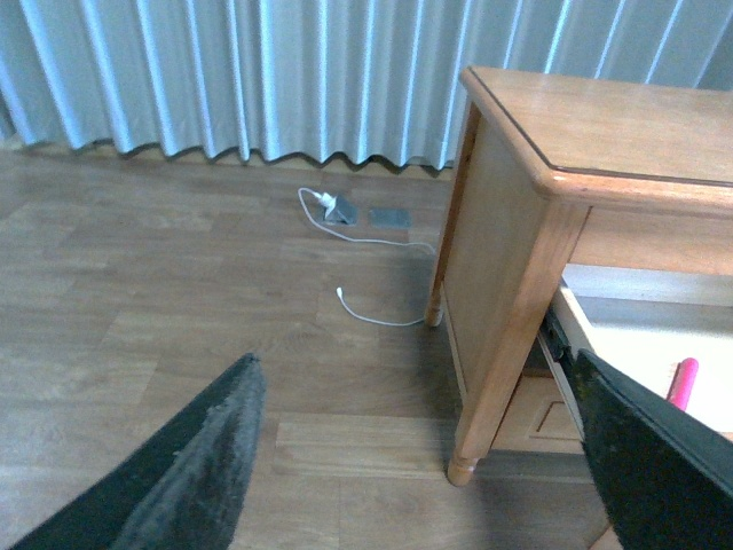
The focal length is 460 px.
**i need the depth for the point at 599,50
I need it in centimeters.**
146.6 cm

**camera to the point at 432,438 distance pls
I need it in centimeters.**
77.4 cm

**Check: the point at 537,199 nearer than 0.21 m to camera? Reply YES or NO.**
NO

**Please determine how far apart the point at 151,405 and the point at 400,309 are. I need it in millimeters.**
544 mm

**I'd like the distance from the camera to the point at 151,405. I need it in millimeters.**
786 mm

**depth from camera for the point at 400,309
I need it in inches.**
41.5 in

